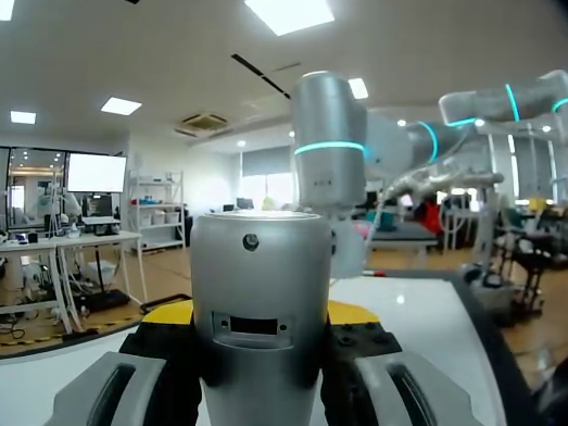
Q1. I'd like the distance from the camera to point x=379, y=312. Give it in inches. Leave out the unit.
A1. 17.2

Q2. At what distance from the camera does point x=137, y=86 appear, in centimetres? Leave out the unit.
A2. 231.8

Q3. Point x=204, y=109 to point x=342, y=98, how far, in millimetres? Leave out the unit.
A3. 3873

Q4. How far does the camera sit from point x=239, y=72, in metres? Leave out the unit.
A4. 2.454

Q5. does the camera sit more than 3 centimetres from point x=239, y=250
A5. yep

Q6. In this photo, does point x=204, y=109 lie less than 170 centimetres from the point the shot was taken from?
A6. nope

